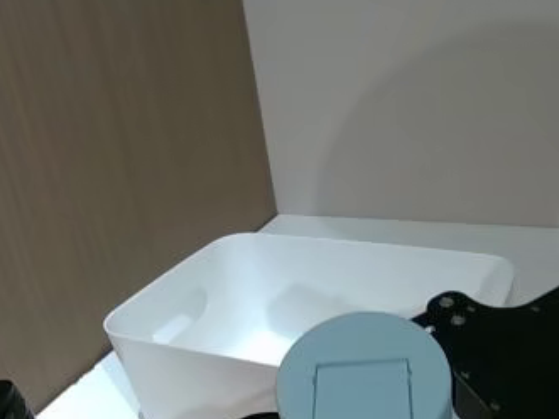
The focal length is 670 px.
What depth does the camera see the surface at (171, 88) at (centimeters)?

Approx. 79.0 centimeters.

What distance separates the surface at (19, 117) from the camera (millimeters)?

Approx. 617 millimeters.

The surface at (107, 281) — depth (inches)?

Approx. 28.3 inches.

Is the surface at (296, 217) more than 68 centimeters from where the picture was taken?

Yes.

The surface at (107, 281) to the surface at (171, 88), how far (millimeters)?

Approx. 232 millimeters.

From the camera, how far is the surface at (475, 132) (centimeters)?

Approx. 82.5 centimeters.

